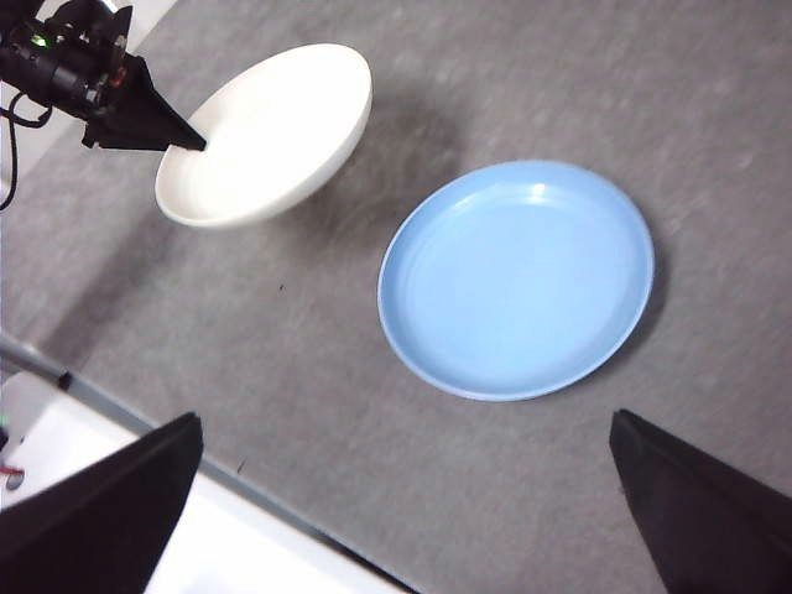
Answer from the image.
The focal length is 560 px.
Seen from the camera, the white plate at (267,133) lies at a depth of 48cm.
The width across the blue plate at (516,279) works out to 20cm.
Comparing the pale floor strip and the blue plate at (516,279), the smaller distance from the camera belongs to the blue plate.
